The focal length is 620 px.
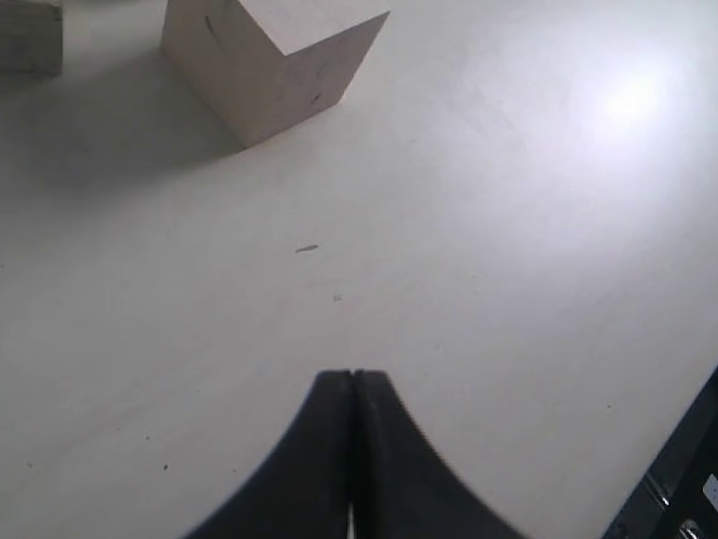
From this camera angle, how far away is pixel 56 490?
0.252m

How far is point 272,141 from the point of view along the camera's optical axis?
362 mm

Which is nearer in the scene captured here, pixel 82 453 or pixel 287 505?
pixel 287 505

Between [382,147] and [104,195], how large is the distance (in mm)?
170

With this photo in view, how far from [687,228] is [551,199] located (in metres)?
0.124

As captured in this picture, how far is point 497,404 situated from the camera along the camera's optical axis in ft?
1.145

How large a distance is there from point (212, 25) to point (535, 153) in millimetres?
244

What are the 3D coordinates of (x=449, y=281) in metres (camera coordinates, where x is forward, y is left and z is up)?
(0.371, -0.054, -0.007)

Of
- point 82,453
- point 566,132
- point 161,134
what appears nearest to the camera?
point 82,453

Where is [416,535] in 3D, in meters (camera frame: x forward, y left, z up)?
(0.068, -0.006, -0.028)

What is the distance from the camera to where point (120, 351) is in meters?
0.282

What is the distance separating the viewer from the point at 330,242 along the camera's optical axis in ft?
1.146

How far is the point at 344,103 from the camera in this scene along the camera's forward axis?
39.6 cm

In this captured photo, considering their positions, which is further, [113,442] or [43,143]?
[43,143]

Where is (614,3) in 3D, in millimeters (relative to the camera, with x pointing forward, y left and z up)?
(573, -235, 244)

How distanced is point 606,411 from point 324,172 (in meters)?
0.219

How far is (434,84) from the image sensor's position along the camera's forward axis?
435 millimetres

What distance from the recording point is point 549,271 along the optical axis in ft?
1.330

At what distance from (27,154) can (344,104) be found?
7.29 inches

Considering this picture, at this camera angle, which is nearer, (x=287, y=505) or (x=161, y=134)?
(x=287, y=505)

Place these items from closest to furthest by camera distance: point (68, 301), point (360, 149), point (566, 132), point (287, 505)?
point (287, 505)
point (68, 301)
point (360, 149)
point (566, 132)

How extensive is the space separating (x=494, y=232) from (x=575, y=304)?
0.227 feet

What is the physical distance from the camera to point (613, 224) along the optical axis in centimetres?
44.8
